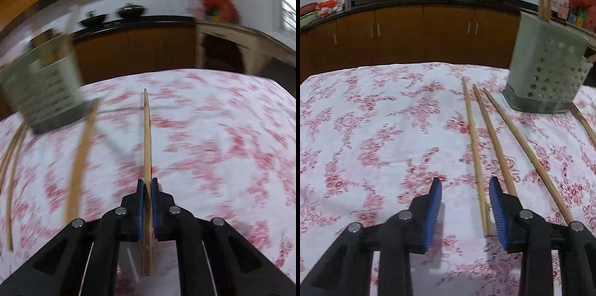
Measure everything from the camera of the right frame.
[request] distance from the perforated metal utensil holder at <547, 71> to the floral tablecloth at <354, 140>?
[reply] 27.0cm
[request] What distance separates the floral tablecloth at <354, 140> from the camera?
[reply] 19.6cm
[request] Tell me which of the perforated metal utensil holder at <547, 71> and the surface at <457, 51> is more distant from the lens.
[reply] the surface at <457, 51>
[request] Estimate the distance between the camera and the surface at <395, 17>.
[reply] 98.1cm
